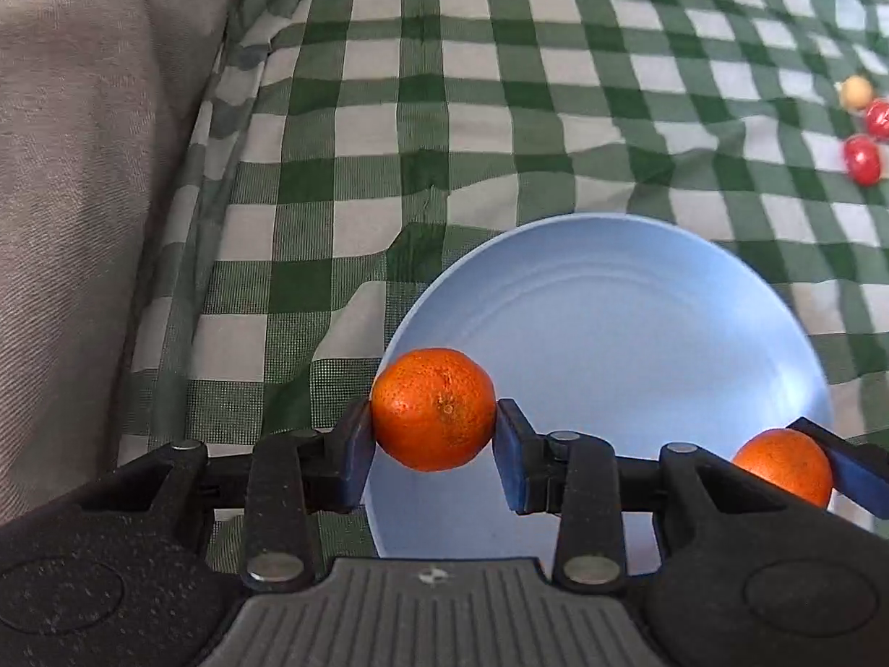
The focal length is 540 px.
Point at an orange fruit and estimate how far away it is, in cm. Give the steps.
Position in the image: (434, 403)
Edge pixels: (433, 348), (433, 470)
Apparent size = 470 - 348 = 122 px
Physical size ≈ 3.3 cm
Distance from the camera = focal length * physical size / apparent size = 540 * 3.3 / 122 = 14.6 cm
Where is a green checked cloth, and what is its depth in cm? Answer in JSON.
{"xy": [507, 11], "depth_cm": 32.3}
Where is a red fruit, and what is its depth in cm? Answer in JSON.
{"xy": [864, 165], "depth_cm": 26.1}
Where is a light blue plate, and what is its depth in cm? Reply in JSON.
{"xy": [631, 332], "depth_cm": 21.8}
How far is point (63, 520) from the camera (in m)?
0.058
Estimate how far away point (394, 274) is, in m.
0.223
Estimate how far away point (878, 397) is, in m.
0.206
